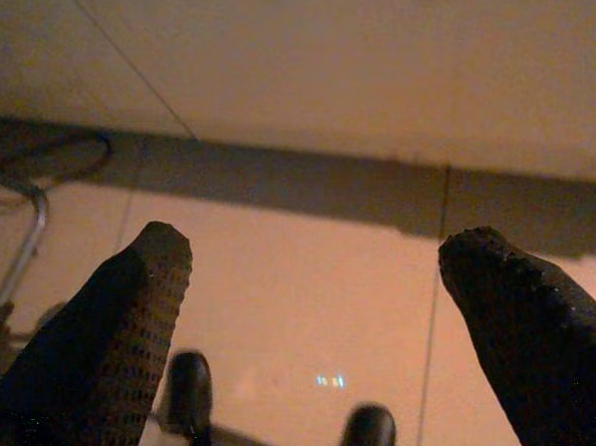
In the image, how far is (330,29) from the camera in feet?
1.14

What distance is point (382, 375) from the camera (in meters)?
0.62

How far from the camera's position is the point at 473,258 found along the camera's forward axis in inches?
3.51

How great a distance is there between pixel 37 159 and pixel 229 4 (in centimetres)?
69.1

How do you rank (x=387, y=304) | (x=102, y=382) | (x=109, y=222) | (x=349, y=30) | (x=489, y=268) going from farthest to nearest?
(x=109, y=222) → (x=387, y=304) → (x=349, y=30) → (x=489, y=268) → (x=102, y=382)

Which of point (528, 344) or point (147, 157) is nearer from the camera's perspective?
point (528, 344)

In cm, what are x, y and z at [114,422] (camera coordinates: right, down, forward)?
(-2.9, 3.2, 6.3)

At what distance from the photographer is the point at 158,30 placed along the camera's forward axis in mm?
399

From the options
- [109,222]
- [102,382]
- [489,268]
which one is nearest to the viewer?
[102,382]

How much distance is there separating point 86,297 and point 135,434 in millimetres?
26

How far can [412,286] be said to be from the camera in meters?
0.65

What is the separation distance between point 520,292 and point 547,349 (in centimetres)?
1.1

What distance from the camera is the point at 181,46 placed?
0.42m

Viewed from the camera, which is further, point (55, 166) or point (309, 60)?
point (55, 166)

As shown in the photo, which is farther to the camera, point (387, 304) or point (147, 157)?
point (147, 157)

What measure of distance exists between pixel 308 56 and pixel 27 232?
69.2cm

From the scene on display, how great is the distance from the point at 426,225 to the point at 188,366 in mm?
453

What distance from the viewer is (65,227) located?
77.3 centimetres

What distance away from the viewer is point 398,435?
0.60m

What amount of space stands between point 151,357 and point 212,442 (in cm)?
65.0

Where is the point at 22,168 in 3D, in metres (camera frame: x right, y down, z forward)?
(-0.585, -0.117, 0.826)

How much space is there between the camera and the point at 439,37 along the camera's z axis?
33.3 centimetres

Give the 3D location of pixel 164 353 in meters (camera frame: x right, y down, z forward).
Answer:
(-0.028, 0.028, 0.084)
